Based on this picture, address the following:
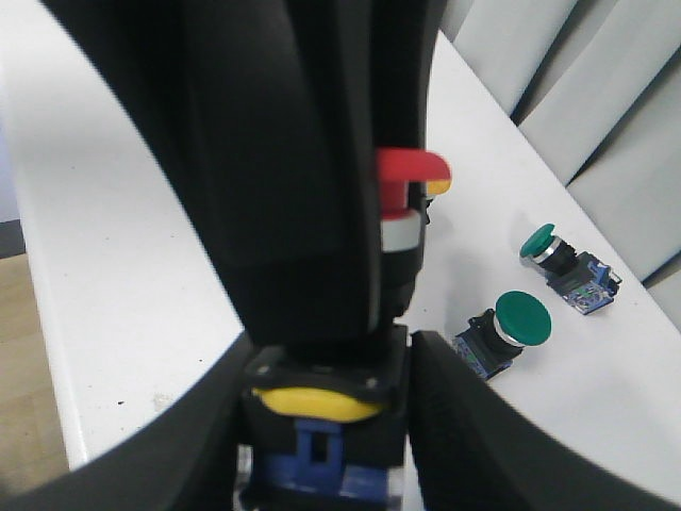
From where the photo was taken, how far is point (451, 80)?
57.8cm

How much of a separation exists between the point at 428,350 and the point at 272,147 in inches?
2.18

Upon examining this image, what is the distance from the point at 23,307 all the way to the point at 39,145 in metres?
0.820

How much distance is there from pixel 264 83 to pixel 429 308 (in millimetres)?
371

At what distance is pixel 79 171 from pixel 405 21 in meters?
0.363

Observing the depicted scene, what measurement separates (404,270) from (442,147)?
0.444 metres

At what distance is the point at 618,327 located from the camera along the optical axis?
46.4 centimetres

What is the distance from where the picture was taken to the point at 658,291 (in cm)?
49.3

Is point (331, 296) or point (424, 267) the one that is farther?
point (424, 267)

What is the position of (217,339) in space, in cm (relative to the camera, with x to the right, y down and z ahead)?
(-8.0, 6.4, 35.1)

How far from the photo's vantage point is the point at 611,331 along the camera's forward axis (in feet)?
1.505

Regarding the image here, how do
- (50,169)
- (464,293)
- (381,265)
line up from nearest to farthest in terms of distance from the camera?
(381,265), (50,169), (464,293)

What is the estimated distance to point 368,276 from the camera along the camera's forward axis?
0.260 feet

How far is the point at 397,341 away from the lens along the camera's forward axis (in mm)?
103

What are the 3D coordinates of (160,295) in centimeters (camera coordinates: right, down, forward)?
(-12.0, 3.5, 35.5)

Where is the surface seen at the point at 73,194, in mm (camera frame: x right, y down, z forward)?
(-188, -35, 378)

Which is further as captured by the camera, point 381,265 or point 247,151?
point 381,265

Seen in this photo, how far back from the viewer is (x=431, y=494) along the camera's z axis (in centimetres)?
9.5

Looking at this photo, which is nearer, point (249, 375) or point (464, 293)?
point (249, 375)

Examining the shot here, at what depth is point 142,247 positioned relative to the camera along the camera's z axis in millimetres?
370

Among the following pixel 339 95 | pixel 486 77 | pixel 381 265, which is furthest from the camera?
pixel 486 77

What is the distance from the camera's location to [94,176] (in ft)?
1.279
